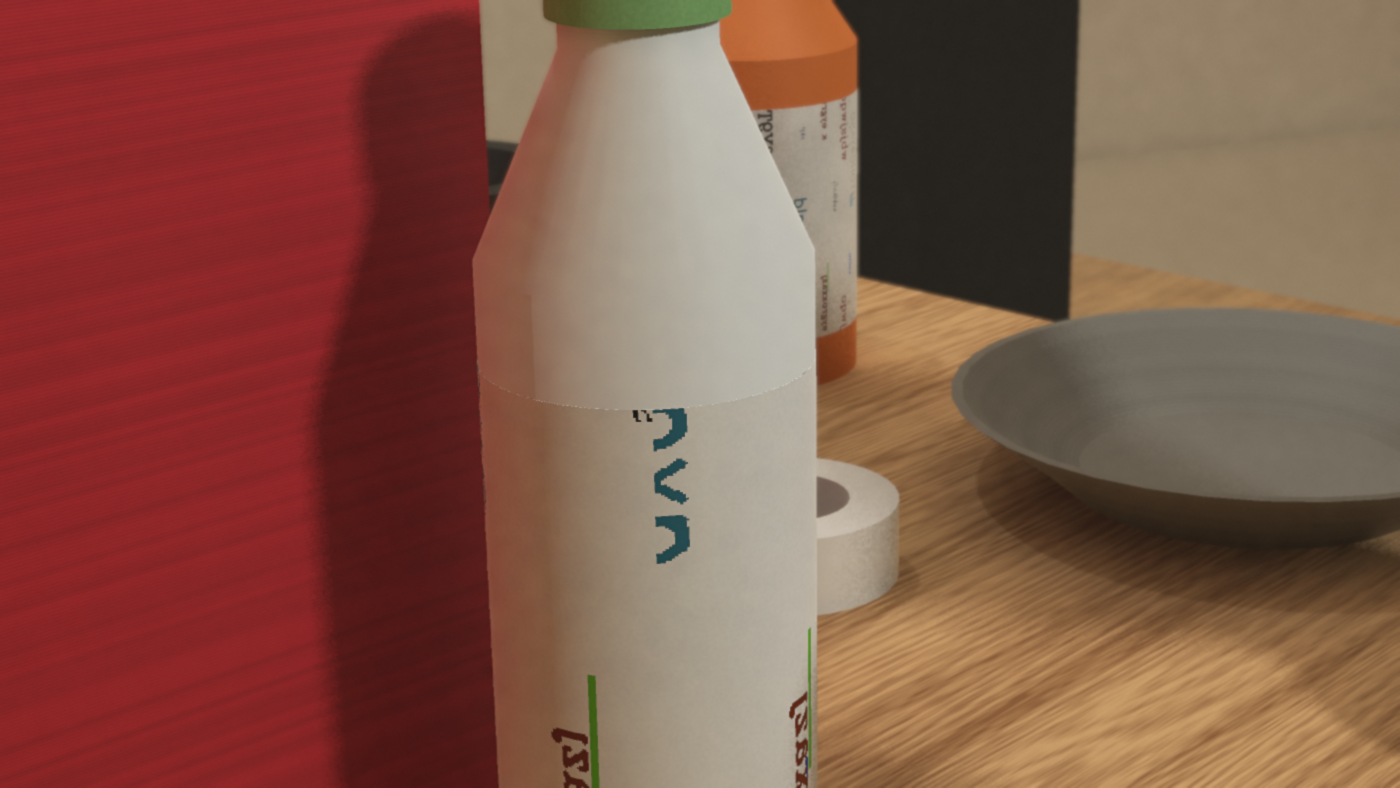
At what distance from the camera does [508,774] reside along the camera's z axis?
0.406 meters

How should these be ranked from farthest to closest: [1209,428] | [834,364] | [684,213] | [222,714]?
[834,364], [1209,428], [222,714], [684,213]

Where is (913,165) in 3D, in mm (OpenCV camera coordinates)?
(161, -172, 1789)

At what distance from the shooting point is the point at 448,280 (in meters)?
0.419

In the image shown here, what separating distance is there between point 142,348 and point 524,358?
0.062 m

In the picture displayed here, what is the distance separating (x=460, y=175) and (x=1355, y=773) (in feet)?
0.696

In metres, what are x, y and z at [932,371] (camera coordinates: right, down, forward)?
(0.070, -0.007, 0.714)

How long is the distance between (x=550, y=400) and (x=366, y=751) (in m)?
0.094

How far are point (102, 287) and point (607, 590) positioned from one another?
3.66 inches

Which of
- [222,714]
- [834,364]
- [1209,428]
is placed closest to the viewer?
[222,714]

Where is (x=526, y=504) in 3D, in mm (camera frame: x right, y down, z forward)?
(-28, 18, 382)

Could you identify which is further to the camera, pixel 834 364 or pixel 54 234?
pixel 834 364

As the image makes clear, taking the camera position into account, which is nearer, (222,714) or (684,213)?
(684,213)

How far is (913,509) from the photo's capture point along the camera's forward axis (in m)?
0.607

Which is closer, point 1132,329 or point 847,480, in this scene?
point 847,480

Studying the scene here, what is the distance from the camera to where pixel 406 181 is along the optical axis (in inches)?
16.07

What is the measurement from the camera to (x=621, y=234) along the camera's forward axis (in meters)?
0.364

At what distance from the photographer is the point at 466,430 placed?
0.430 metres

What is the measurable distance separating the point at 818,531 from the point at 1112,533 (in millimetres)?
88

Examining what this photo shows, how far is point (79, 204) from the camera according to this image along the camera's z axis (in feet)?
1.205

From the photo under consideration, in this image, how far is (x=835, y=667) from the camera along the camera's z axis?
0.519m

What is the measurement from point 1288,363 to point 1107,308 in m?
2.005

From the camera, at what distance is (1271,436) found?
64.2cm
